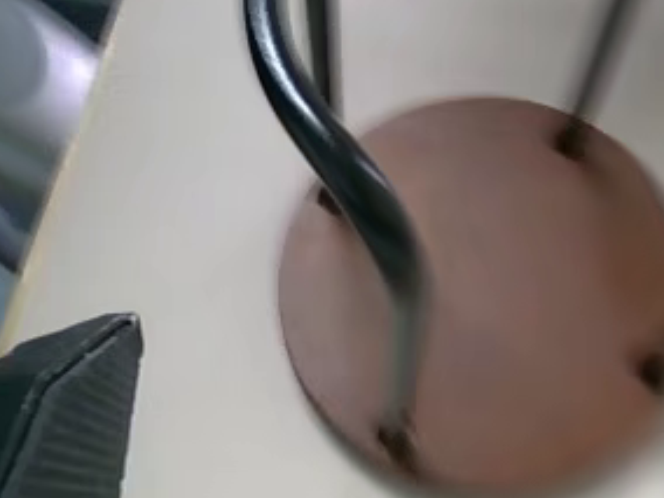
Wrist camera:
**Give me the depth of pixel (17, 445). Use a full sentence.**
From the lens, pixel (17, 445) is about 6.9 centimeters away.

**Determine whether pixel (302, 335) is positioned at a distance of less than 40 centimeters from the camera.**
Yes.

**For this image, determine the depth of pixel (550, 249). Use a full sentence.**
The distance between the lens and pixel (550, 249) is 23.7 centimeters.

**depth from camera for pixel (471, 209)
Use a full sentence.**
In camera coordinates, pixel (471, 209) has a depth of 24.2 centimeters.

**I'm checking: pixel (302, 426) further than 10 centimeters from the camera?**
Yes.

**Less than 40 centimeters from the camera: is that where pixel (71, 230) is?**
Yes.

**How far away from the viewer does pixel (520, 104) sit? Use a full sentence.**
Relative to the camera, pixel (520, 104) sits at a depth of 25.1 centimeters.

